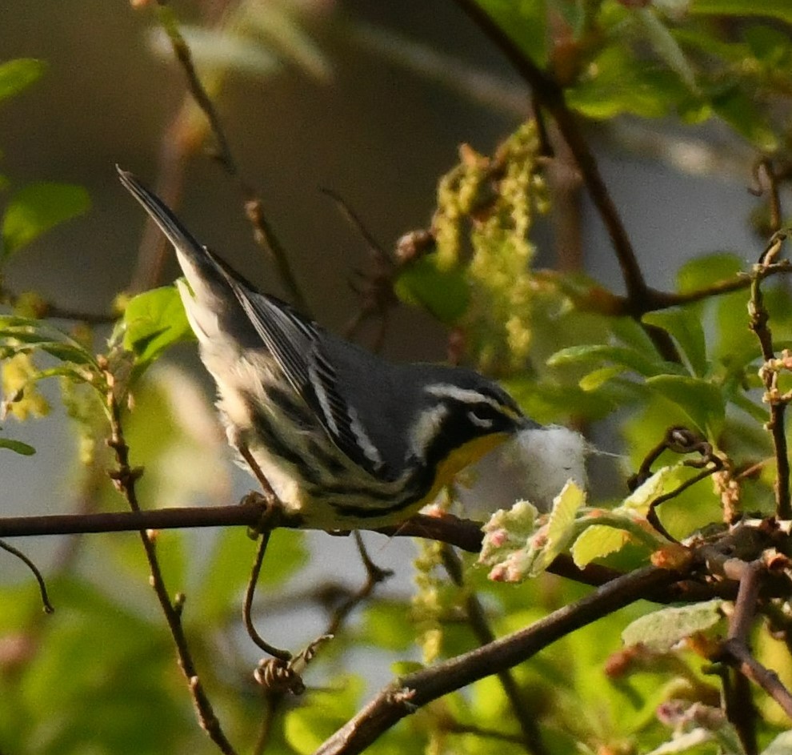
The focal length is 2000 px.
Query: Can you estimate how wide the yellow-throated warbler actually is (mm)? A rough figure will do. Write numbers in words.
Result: forty-seven millimetres
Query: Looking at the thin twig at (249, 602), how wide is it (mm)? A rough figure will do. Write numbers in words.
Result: two millimetres
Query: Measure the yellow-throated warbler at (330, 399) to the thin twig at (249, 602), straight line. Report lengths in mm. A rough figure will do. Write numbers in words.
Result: one hundred thirty-one millimetres
